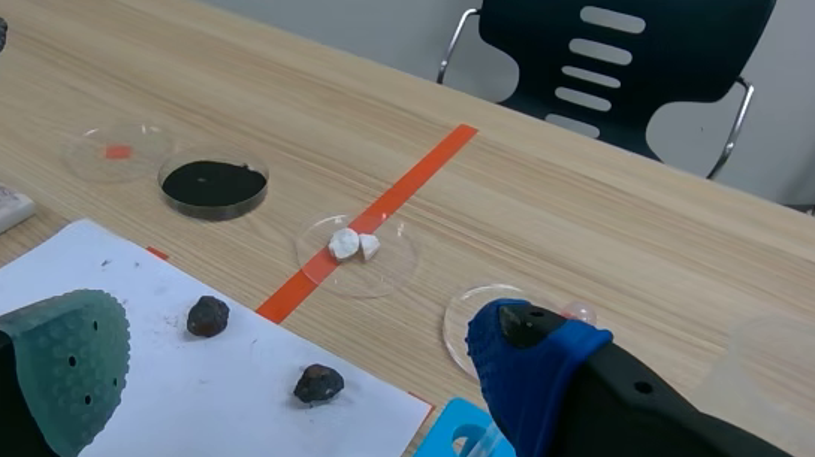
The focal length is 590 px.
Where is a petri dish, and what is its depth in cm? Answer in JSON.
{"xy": [124, 151], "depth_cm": 51.0}
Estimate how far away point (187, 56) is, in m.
0.643
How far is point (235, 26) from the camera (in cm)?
70.5
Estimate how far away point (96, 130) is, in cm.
53.0
